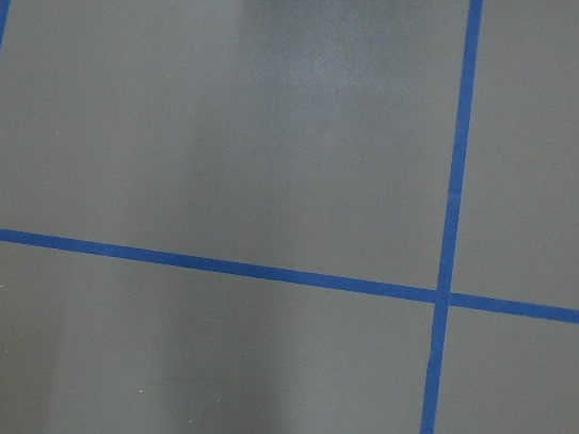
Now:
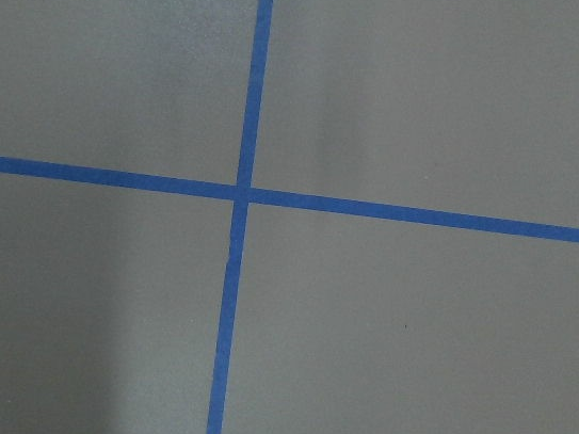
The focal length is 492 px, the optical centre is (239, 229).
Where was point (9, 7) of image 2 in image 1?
[251, 147]
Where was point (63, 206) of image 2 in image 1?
[290, 304]
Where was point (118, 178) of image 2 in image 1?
[335, 282]
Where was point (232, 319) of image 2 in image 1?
[434, 409]
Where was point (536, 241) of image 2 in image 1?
out of view
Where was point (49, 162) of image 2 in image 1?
[280, 268]
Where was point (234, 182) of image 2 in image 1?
[435, 287]
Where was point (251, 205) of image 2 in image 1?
[450, 307]
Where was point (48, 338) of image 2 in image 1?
[275, 415]
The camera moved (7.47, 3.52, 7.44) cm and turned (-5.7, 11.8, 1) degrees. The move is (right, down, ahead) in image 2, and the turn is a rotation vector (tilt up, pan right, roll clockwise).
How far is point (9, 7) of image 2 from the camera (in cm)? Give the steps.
Match in image 1: (251, 147)
Lens distortion: small
With the camera's turn undone = (251, 147) rotated by (5.7, -11.8, -1) degrees = (146, 94)
Shift in x = 146 - 9 = 137 px
Pixels from centre = 146 - 239 = -93 px
Depth = (focal length * move right - pixels from centre * move ahead) / shift = (492 * 7.47 - (-93) * 7.44) / 137 = (3675.24 - (-691.92)) / 137 = 4367.16 / 137 = 31.9 cm
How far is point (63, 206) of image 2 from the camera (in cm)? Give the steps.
Match in image 1: (290, 304)
Lens distortion: small
With the camera's turn undone = (290, 304) rotated by (5.7, -11.8, -1) degrees = (189, 254)
Shift in x = 189 - 63 = 126 px
Pixels from centre = 189 - 239 = -50 px
Depth = (focal length * move right - pixels from centre * move ahead) / shift = (492 * 7.47 - (-50) * 7.44) / 126 = (3675.24 - (-372)) / 126 = 4047.24 / 126 = 32.1 cm
